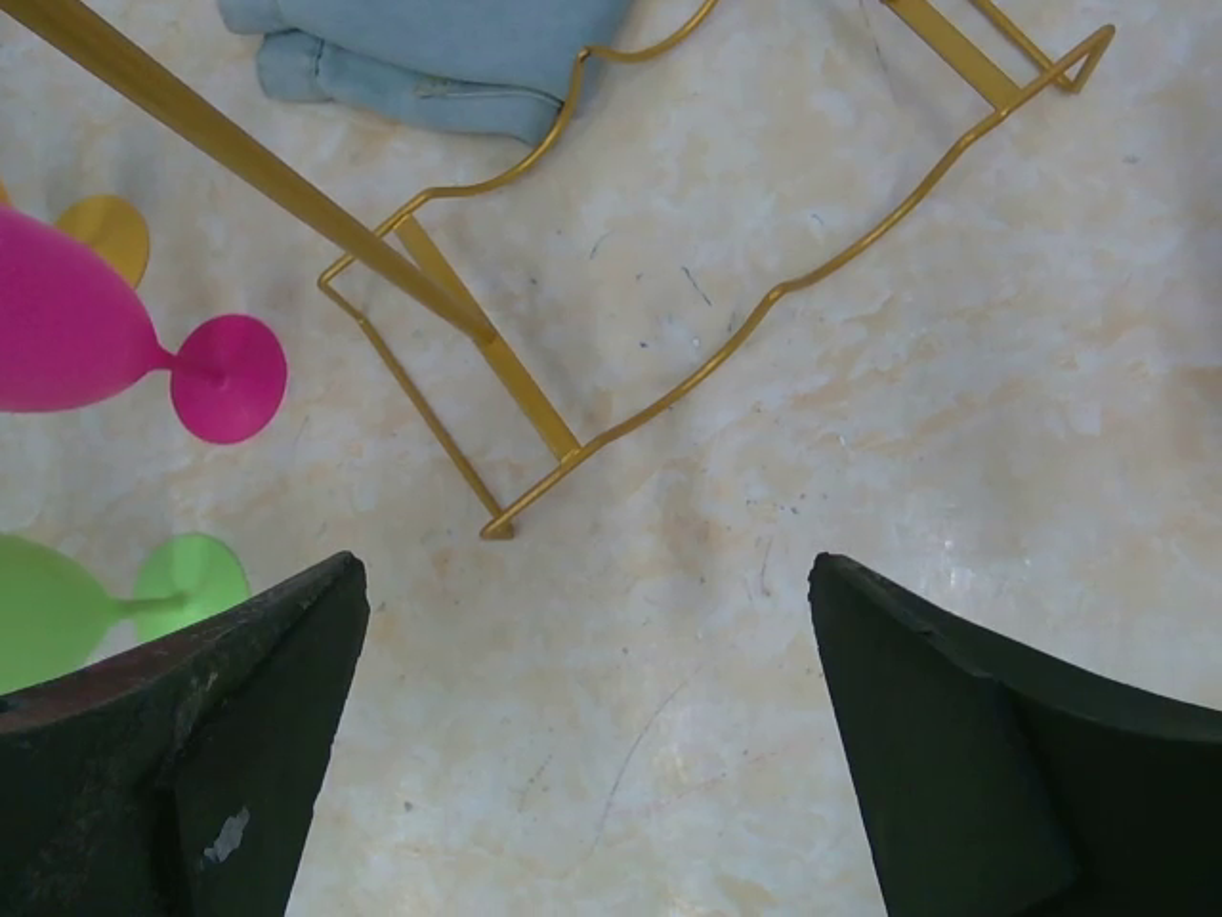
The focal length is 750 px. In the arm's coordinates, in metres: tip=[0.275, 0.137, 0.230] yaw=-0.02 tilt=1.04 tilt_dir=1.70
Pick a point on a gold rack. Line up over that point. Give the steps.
Gold rack: at (312, 209)
Spot straight below the gripper: (702, 572)
Gap right in the image ≈ -0.091 m
Gap up in the image ≈ 0.100 m
Image right, in the arm's axes = (cos(yaw), sin(yaw)) = (cos(-0.02), sin(-0.02)) = (1.000, -0.020)
Image up, in the arm's axes = (-sin(yaw), cos(yaw)) = (0.020, 1.000)
Move = gap right × image right + gap up × image up = -0.091 × (1.000, -0.020) + 0.100 × (0.020, 1.000) = (-0.089, 0.102) m
New position = tip + move = (0.275, 0.137) + (-0.089, 0.102) = (0.186, 0.239) m
Length of the move = √((-0.089)² + 0.102²) = 0.135 m
Lined up already (within 0.02 m)? 0.135 ≥ 0.02, so no
